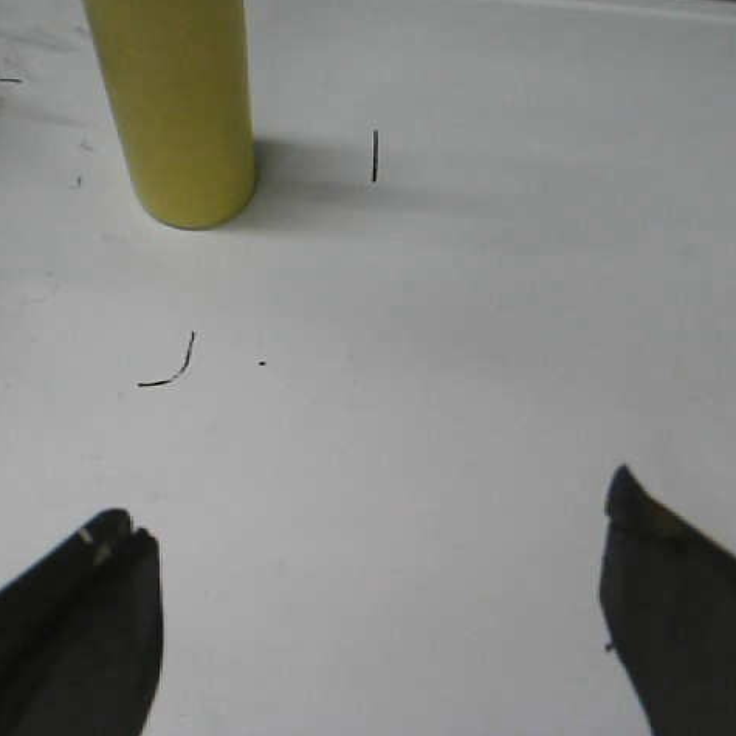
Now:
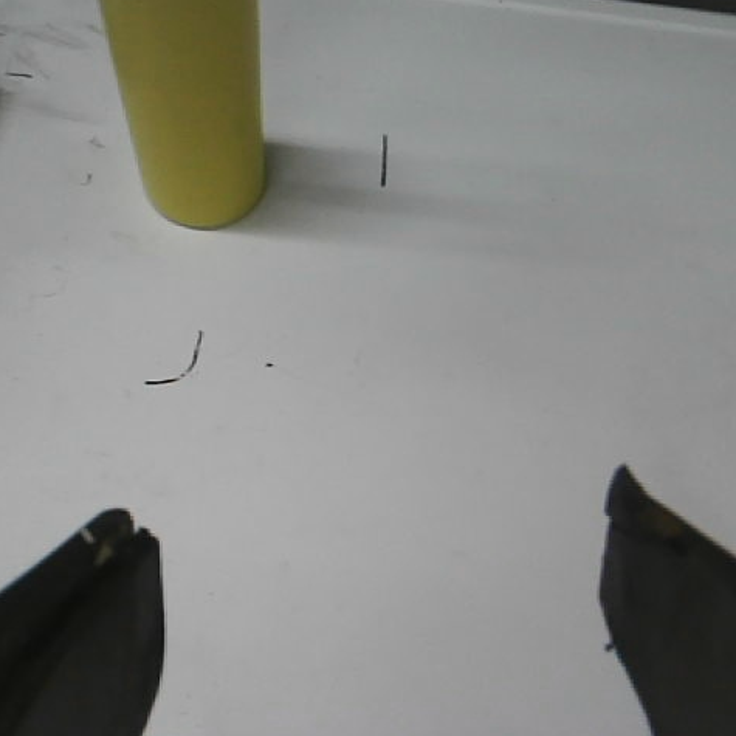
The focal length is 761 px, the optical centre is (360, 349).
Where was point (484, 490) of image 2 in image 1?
[481, 485]
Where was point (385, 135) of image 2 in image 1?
[375, 131]
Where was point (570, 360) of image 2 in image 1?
[567, 351]
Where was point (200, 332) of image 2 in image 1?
[193, 333]
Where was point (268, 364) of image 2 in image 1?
[261, 363]
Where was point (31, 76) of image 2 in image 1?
[20, 81]
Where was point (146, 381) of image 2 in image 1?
[138, 384]
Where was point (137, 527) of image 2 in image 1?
on the gripper
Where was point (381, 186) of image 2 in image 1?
[373, 182]
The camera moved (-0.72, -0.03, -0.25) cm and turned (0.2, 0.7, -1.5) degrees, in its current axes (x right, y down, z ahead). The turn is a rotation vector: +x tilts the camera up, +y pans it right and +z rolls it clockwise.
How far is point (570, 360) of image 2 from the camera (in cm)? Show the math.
Same point in image 1: (567, 351)
Lens distortion: small
Corrected for the turn = (567, 351) rotated by (-0.2, -0.7, 1.5) degrees = (557, 359)
Shift in x = 557 − 570 = -13 px
Pixels from centre = 557 − 360 = 197 px
Depth = (focal length × move right − pixels from centre × move ahead) / shift = (761 × (-0.72) − 197 × (-0.25)) / (-13) = (-547.92 − (-49.25)) / (-13) = -498.67 / (-13) = 38.4 cm
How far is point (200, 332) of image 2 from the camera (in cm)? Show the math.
Same point in image 1: (193, 333)
Lens distortion: small
Corrected for the turn = (193, 333) rotated by (-0.2, -0.7, 1.5) degrees = (184, 331)
Shift in x = 184 − 200 = -16 px
Pixels from centre = 184 − 360 = -176 px
Depth = (focal length × move right − pixels from centre × move ahead) / shift = (761 × (-0.72) − (-176) × (-0.25)) / (-16) = (-547.92 − 44) / (-16) = -591.92 / (-16) = 37.0 cm
